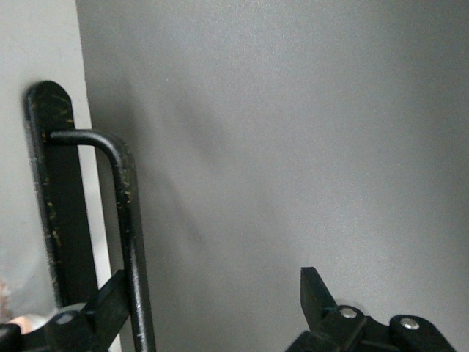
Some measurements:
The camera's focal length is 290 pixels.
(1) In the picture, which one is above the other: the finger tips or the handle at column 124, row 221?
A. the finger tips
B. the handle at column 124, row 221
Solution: B.
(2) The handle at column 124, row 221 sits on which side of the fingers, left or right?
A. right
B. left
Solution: B.
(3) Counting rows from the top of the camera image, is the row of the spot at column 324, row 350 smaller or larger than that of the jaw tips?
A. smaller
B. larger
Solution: B.
